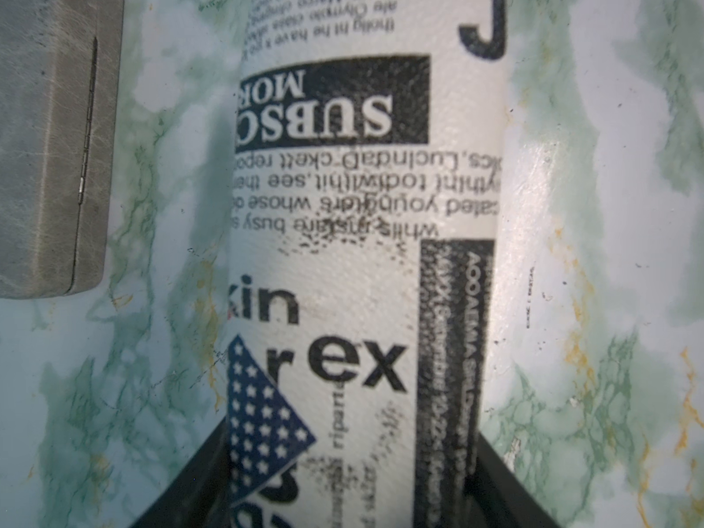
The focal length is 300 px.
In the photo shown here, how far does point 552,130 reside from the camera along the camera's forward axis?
0.148 meters

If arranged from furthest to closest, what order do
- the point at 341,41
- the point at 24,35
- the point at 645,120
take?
the point at 645,120 > the point at 24,35 > the point at 341,41

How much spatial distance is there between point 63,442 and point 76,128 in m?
0.159

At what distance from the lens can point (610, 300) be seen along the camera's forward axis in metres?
0.151

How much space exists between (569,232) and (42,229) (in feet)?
0.808

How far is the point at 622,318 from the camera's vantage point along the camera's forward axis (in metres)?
0.151

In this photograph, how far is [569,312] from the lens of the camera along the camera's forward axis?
15.1 cm

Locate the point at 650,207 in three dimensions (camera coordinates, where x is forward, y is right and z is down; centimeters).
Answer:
(14.9, 14.4, -2.6)

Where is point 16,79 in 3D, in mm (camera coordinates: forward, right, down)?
(123, -152, -78)

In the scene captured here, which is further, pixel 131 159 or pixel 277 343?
pixel 131 159

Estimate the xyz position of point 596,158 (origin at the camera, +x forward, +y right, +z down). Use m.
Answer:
(0.149, 0.119, -0.049)

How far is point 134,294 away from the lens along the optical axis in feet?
0.510

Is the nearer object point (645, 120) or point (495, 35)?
point (495, 35)

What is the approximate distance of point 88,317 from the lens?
6.17 inches

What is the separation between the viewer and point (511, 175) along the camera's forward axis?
150mm

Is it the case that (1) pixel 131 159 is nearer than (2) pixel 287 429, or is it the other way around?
(2) pixel 287 429

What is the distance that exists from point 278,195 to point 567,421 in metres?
0.174

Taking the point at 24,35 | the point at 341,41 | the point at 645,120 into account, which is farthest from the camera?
the point at 645,120

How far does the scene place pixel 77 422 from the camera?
160 millimetres

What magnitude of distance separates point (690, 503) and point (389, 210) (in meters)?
0.215

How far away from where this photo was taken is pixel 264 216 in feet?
0.206

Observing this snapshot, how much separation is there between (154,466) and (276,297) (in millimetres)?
166

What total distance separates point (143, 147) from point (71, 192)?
0.040 metres
